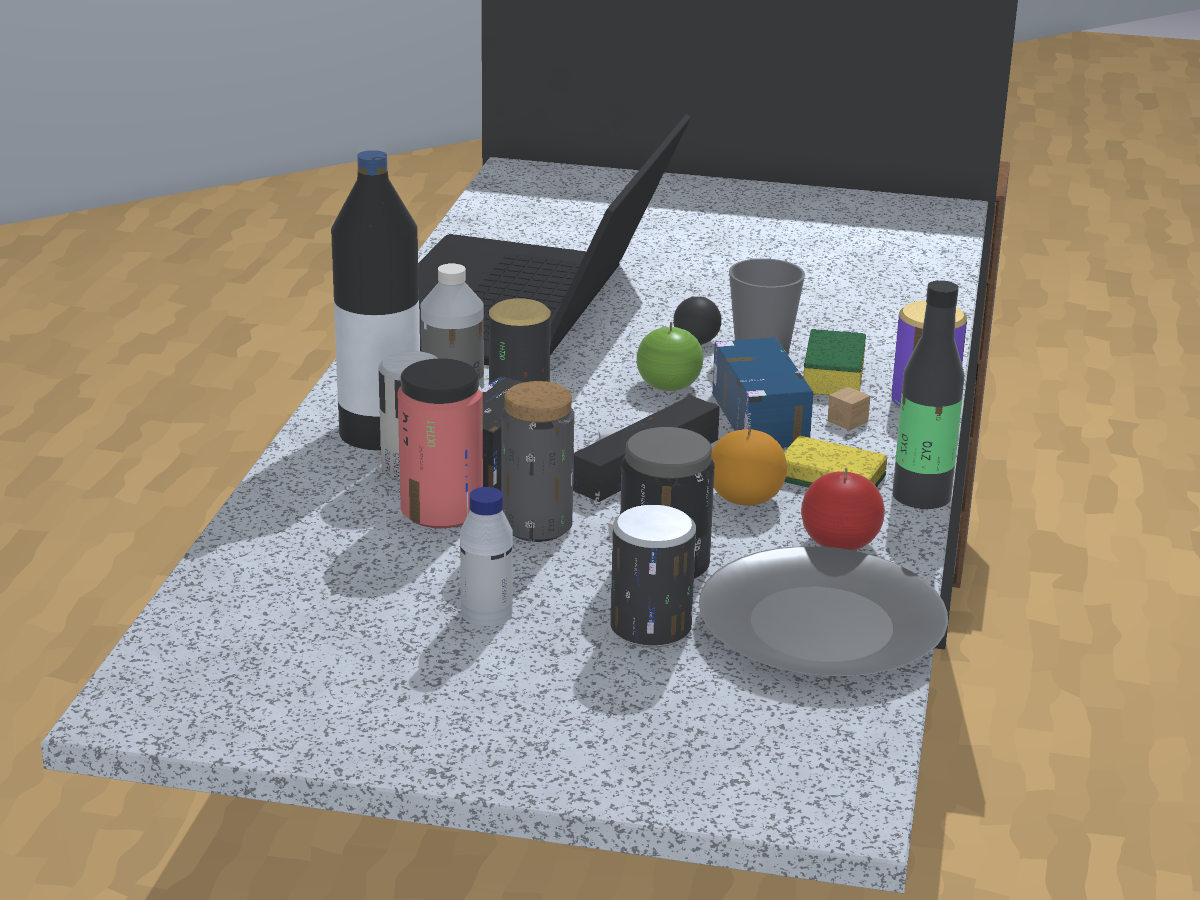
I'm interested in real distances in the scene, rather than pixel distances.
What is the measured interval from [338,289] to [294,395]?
188.8cm

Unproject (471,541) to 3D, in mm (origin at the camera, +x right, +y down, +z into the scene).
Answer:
(-115, 82, 1890)

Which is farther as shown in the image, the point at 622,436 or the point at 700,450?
the point at 622,436

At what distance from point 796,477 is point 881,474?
89 millimetres

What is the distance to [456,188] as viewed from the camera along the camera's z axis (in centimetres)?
505.7

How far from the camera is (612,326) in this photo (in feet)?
8.31

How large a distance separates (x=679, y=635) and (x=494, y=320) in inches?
19.63

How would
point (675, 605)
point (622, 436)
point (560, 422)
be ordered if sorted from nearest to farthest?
1. point (675, 605)
2. point (560, 422)
3. point (622, 436)

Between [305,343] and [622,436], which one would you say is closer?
[622,436]

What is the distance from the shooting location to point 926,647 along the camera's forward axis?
187.4cm

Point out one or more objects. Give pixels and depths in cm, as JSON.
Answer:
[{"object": "plate", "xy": [823, 611], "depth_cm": 195.3}, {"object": "sponge", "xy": [830, 459], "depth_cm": 218.1}]

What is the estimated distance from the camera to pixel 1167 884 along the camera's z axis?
9.106 feet

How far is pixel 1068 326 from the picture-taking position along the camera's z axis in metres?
4.40

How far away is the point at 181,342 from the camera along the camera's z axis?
4.24 m

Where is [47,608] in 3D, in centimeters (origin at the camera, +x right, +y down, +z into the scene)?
(-86.8, 24.9, 332.9)

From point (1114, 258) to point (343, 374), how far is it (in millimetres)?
2925

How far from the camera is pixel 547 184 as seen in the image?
2.97m

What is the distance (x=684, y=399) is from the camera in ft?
7.42
